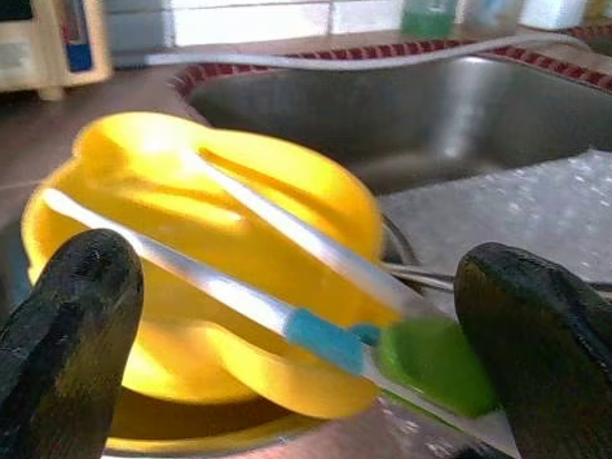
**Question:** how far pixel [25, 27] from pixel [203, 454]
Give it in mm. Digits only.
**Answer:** 312

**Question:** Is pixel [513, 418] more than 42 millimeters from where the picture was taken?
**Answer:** yes

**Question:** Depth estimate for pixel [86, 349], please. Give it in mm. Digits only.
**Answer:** 70

